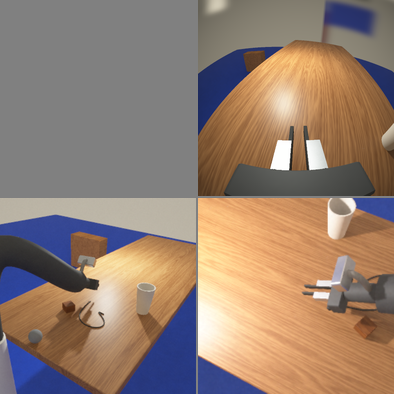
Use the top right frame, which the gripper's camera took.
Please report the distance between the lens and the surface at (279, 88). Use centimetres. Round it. 28 cm.
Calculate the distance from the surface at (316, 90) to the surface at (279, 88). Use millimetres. 106 mm.
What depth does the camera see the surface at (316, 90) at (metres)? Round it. 0.27 m.
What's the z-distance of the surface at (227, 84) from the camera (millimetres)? 1725 mm.
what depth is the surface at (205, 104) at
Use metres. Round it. 1.26 m.
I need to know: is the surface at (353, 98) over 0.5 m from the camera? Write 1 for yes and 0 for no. 0
